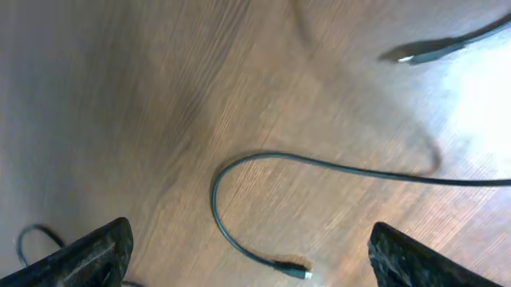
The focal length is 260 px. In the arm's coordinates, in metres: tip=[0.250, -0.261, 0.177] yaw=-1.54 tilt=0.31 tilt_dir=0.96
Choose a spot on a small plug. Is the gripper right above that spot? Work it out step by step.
Small plug: pixel (290, 268)
Going straight down, the gripper lands at: (299, 134)
Gap right in the image ≈ -0.002 m
Gap up in the image ≈ -0.169 m
Image right, in the arm's axes = (cos(yaw), sin(yaw)) = (cos(-1.54), sin(-1.54)) = (0.031, -1.000)
Image up, in the arm's axes = (-sin(yaw), cos(yaw)) = (1.000, 0.031)
Move = gap right * image right + gap up * image up = -0.002 * (0.031, -1.000) + (-0.169) * (1.000, 0.031) = (-0.169, -0.003) m
Target = tip + move = (0.250, -0.261) + (-0.169, -0.003) = (0.081, -0.264) m
Length of the move = sqrt((-0.169)^2 + (-0.003)^2) = 0.169 m
Lined up (within 0.02 m)? 0.169 >= 0.02, so no
